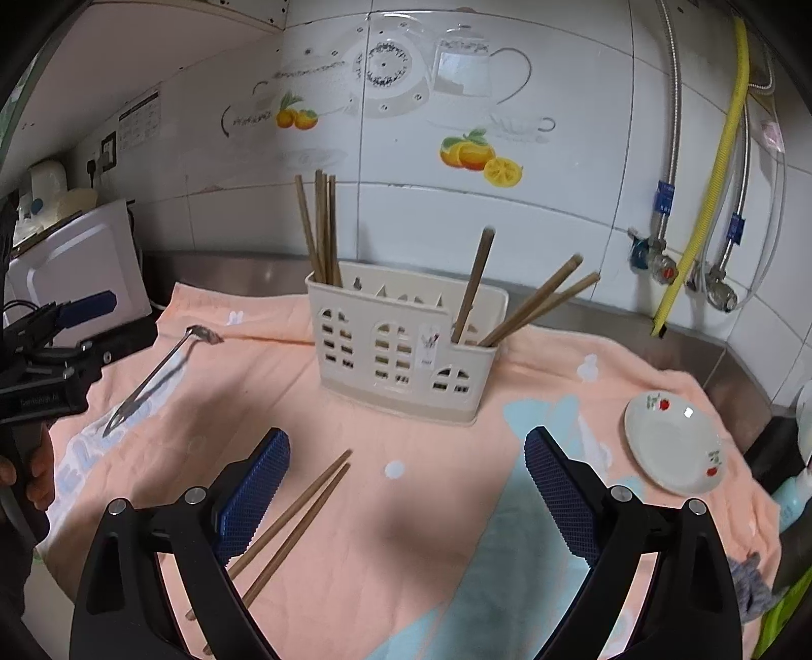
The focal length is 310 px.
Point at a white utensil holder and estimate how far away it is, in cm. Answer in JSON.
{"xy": [381, 331], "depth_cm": 29.3}
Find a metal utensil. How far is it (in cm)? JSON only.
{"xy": [198, 331], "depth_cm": 38.7}
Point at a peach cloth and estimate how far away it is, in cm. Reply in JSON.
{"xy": [384, 555], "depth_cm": 21.6}
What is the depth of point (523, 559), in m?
0.211
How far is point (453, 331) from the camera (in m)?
0.275
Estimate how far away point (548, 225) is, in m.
0.337
